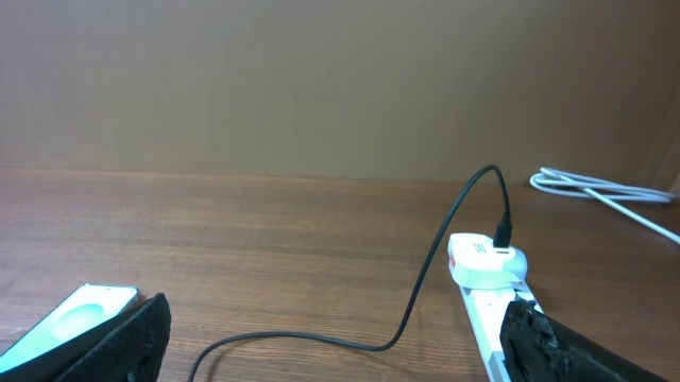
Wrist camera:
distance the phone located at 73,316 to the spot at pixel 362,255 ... 305 mm
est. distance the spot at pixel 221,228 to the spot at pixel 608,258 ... 509 mm
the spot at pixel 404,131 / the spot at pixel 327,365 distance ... 412 mm
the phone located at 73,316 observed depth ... 324 mm
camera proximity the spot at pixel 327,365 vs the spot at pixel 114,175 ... the spot at pixel 327,365
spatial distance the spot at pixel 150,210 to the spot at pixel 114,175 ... 185 mm
